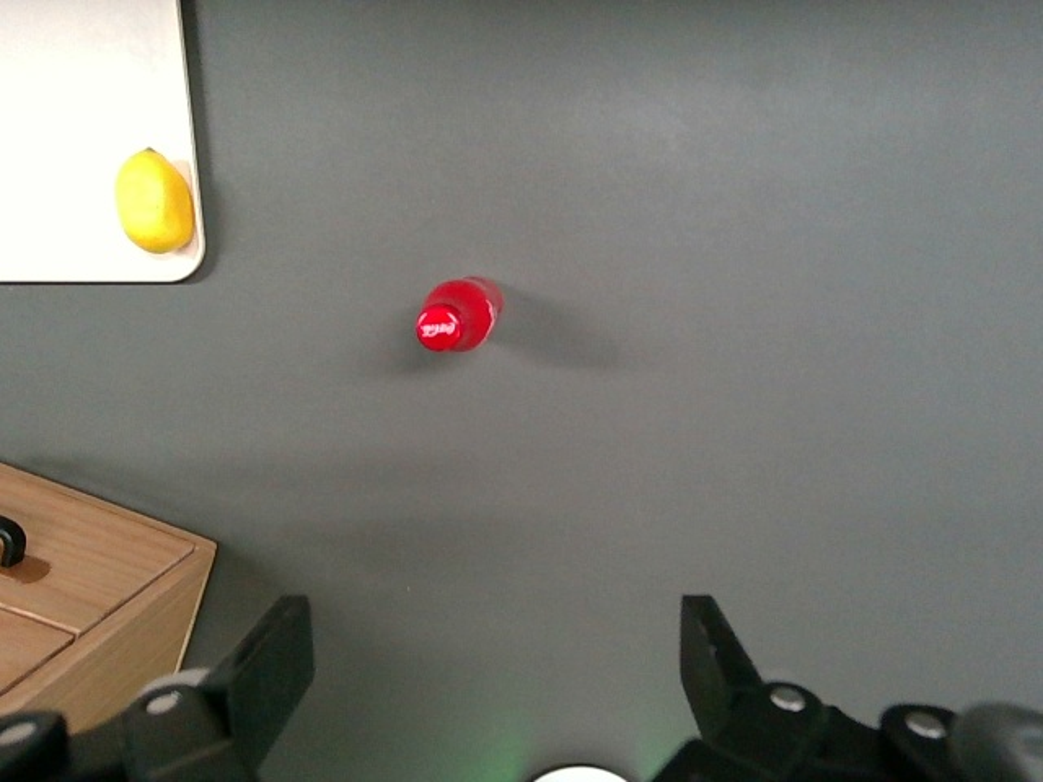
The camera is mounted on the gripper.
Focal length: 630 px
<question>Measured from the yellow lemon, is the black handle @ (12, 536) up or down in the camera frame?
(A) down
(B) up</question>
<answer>(A)</answer>
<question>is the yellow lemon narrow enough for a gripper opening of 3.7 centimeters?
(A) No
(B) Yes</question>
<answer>(A)</answer>
